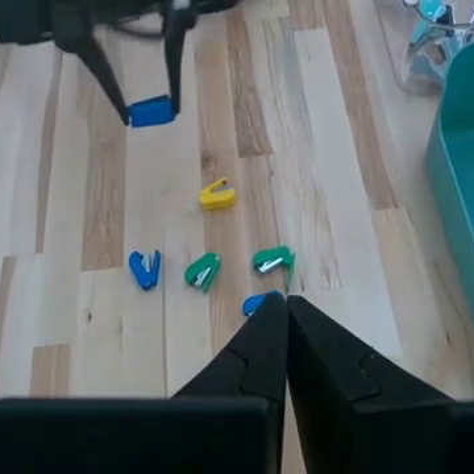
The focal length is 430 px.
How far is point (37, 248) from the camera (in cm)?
46.1
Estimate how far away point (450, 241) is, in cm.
41.5
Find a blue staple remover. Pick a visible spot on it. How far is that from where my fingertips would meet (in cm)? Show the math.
Where the fingertips would meet: pixel (287, 311), depth ~ 10.9 cm
Blue staple remover: pixel (144, 265), depth ~ 42.9 cm
Forward = object depth - fingertip depth = 42.9 - 10.9 = 32.0 cm
Right of the fingertips ~ -11.3 cm
Down from the fingertips ~ 0.8 cm
Distance = sqrt(forward**2 + right**2 + down**2) = sqrt(32.0**2 + (-11.3)**2 + 0.8**2) = 33.9 cm
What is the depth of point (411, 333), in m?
0.398
